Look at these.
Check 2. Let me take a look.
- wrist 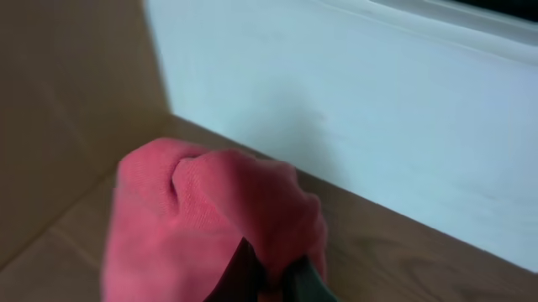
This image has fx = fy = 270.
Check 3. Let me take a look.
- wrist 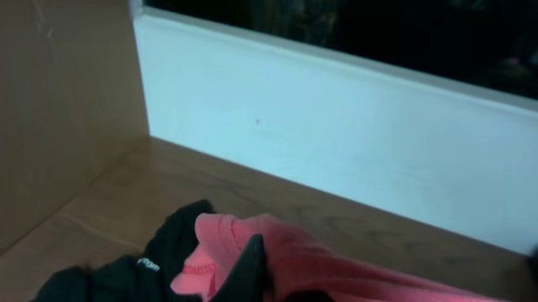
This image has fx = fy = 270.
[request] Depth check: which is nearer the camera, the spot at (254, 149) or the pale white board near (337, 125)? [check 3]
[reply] The pale white board near (337, 125).
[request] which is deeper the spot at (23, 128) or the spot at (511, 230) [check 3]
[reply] The spot at (511, 230).
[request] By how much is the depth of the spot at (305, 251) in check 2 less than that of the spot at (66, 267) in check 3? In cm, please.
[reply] 44.9 cm.
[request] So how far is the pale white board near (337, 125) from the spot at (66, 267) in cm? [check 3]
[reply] 64.4 cm.
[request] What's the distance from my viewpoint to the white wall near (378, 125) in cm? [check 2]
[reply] 43.7 cm.
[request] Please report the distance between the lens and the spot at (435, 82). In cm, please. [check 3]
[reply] 56.6 cm.
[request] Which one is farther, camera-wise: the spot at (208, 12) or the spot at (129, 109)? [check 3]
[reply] The spot at (129, 109).
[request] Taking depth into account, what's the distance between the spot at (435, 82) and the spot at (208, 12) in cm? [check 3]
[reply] 53.0 cm.
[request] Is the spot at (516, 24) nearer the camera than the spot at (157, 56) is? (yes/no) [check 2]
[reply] Yes.
